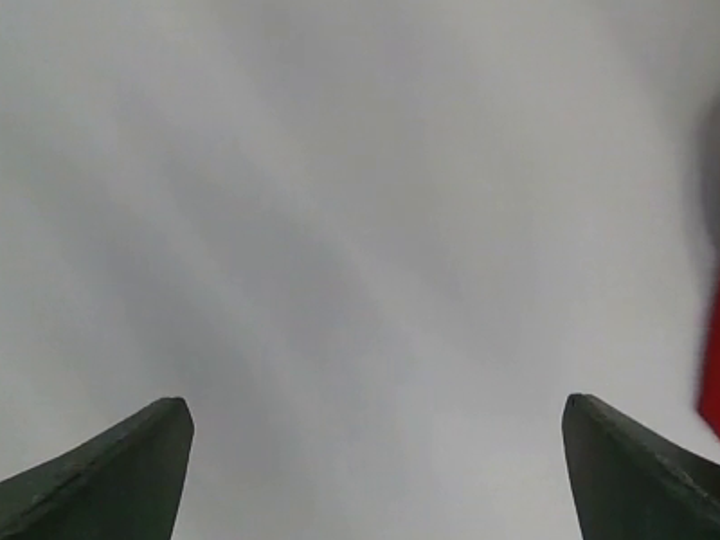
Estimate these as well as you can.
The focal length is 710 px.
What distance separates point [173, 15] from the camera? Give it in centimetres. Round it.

24 centimetres from the camera.

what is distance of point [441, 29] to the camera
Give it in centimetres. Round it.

About 23 centimetres.

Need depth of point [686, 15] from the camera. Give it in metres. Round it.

About 0.22 metres.

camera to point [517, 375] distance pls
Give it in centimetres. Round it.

Depth: 25 centimetres.

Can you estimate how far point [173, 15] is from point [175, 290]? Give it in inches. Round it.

I'd say 4 inches.

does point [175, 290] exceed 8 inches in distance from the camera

yes

